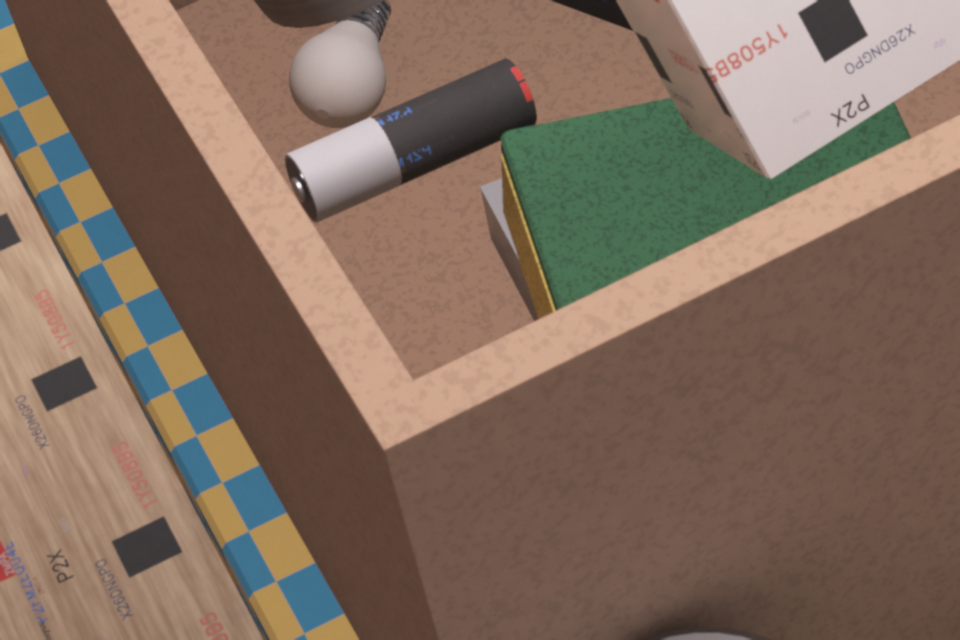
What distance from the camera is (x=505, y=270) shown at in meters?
0.829

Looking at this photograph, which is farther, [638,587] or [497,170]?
[497,170]

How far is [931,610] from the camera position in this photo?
67.4cm

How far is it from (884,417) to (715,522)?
4.7 cm

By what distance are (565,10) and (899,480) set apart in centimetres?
32.8

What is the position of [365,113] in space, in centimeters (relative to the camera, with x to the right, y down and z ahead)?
(-3.9, -7.1, 86.7)

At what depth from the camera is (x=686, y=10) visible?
62.4cm

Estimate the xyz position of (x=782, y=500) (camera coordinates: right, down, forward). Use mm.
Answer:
(72, 43, 601)

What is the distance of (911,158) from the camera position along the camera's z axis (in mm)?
547

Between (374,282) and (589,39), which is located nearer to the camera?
(374,282)

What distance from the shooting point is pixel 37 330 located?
1937 millimetres

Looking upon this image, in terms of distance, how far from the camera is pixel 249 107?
894mm

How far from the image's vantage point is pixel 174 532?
5.897ft

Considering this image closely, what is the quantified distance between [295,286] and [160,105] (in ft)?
0.277

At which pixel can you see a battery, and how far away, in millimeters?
(410, 140), 700 millimeters

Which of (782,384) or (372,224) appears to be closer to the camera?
(782,384)

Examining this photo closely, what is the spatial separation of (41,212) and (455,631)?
366 mm

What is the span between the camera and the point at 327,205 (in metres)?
0.696
